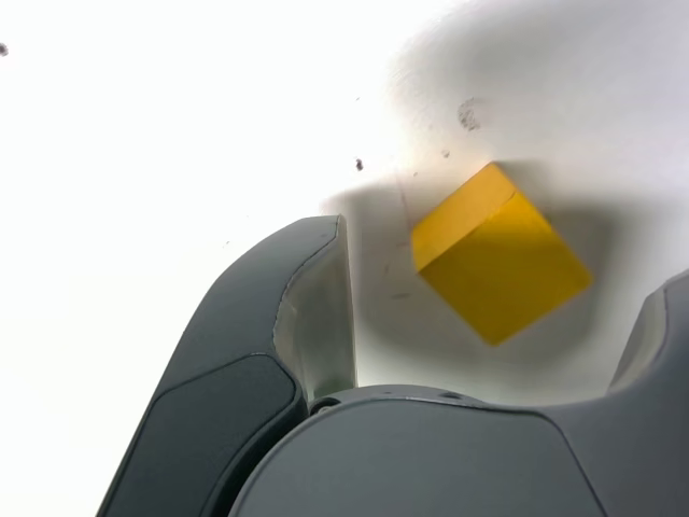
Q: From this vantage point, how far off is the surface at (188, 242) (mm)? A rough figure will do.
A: The surface at (188, 242) has a depth from the camera of 184 mm.
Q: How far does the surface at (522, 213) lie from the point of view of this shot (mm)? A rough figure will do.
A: The distance between the lens and the surface at (522, 213) is 125 mm.
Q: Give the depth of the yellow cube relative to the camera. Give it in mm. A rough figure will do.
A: The yellow cube has a depth from the camera of 130 mm.
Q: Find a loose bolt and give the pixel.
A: I can't answer that: there isn't a loose bolt in the photo.
